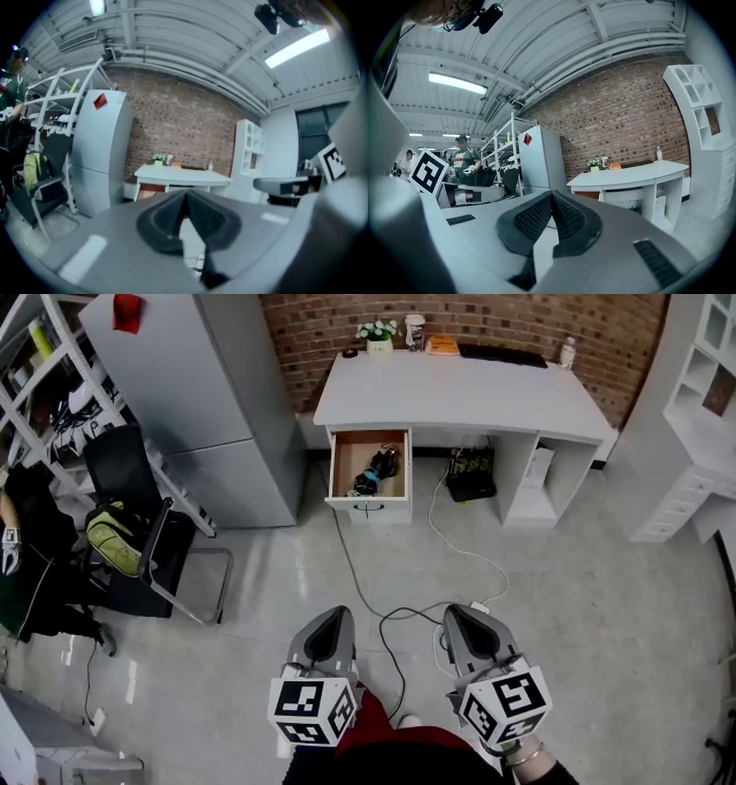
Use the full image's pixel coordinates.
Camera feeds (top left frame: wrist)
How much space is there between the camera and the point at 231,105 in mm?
1824

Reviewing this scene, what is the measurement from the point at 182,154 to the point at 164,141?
372 mm

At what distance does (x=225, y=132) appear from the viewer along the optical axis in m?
1.74

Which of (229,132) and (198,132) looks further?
(229,132)

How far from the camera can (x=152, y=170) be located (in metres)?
0.98

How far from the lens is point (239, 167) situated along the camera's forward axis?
5.037 feet

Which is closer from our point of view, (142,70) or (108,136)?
(108,136)

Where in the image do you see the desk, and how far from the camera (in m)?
(182,176), 0.975 m

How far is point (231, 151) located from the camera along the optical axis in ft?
5.89

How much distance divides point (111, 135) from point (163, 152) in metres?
0.82

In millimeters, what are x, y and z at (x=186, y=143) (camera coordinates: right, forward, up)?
(28, 1493, 57)

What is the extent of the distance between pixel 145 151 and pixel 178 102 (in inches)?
40.48

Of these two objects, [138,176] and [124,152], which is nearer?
[138,176]

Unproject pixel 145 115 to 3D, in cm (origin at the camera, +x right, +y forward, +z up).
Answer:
(-63.9, 129.7, 52.4)

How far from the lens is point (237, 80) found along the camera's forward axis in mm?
1576

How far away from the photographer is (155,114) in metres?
1.34

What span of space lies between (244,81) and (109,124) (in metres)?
2.67

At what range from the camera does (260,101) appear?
1.61 metres
